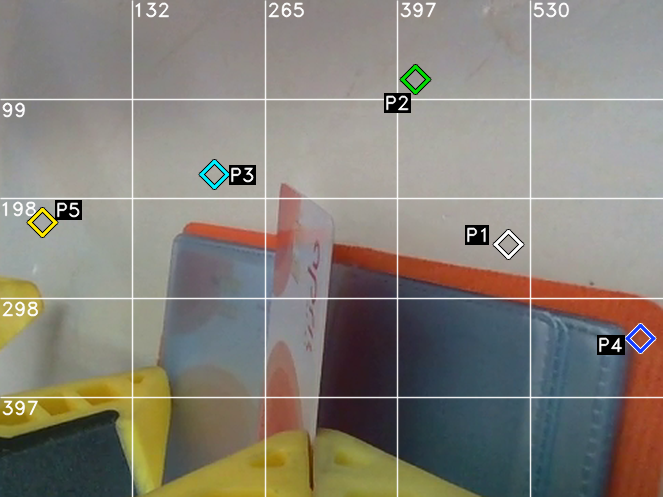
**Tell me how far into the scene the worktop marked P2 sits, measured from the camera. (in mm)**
130

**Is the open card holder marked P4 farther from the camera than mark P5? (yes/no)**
no

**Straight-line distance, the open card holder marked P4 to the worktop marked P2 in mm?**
74

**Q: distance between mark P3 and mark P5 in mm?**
130

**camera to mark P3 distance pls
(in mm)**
174

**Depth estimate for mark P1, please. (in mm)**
113

